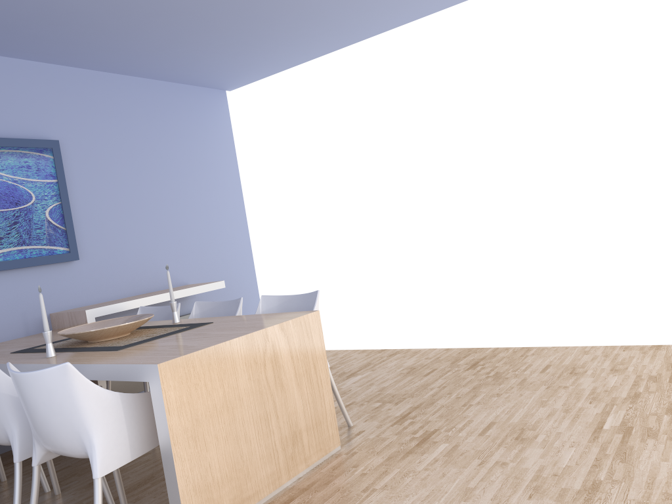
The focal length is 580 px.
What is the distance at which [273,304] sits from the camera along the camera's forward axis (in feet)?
11.3

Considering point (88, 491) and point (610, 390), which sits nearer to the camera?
point (88, 491)

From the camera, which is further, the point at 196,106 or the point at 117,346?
the point at 196,106

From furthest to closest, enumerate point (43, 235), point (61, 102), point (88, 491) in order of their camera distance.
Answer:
point (61, 102), point (43, 235), point (88, 491)

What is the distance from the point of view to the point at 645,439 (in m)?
2.52

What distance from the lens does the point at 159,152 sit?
515 centimetres

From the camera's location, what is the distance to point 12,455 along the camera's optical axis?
3.75m

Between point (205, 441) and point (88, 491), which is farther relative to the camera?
point (88, 491)

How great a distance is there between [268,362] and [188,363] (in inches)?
17.7

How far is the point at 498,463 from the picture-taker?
2.51 m

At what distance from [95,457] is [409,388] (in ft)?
7.31

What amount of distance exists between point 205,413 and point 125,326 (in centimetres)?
94

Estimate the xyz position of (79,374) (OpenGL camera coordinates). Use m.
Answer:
(-0.91, -0.43, -2.05)

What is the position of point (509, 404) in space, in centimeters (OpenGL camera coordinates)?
(96, -85, -323)

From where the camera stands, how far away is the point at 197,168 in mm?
5487

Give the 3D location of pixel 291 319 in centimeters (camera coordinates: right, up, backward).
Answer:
(-21, -32, -276)

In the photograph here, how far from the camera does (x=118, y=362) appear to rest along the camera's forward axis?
231cm

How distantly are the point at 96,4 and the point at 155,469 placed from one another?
275 centimetres

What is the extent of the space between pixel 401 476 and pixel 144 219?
3.32 m

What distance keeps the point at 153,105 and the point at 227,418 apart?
361cm

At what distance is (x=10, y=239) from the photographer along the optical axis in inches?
156

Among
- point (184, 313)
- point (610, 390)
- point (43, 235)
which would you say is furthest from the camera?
point (184, 313)

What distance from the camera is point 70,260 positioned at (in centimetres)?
429
